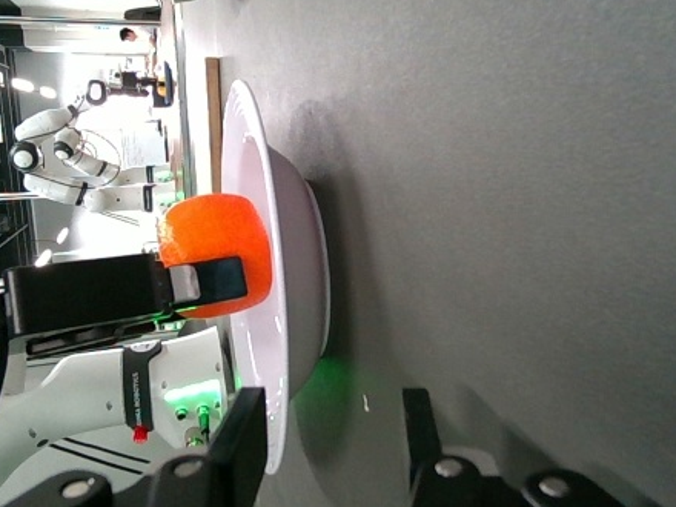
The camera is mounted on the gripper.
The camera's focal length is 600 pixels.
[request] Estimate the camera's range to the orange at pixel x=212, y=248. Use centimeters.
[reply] 29.6
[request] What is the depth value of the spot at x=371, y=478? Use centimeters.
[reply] 26.2
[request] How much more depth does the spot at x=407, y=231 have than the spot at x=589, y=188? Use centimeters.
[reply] 8.8
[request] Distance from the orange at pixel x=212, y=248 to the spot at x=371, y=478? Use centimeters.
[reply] 13.0
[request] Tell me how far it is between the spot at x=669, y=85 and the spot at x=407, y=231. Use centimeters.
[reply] 11.4
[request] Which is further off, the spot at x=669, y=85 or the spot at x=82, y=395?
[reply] spot at x=82, y=395
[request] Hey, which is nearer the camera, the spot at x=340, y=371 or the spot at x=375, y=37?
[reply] spot at x=375, y=37
